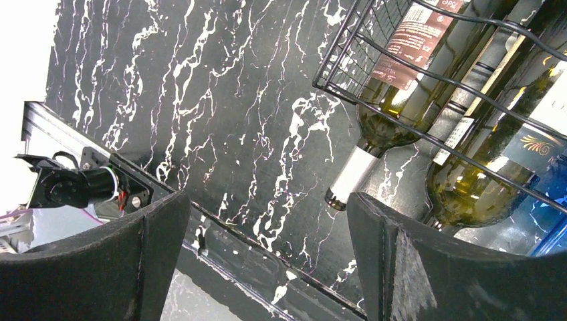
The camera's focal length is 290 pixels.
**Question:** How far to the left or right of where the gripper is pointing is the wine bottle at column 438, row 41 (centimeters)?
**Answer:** right 13.4

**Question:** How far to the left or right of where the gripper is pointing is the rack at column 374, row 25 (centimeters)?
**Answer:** right 11.4

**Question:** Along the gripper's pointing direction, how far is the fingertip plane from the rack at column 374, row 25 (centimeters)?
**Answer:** 24.5

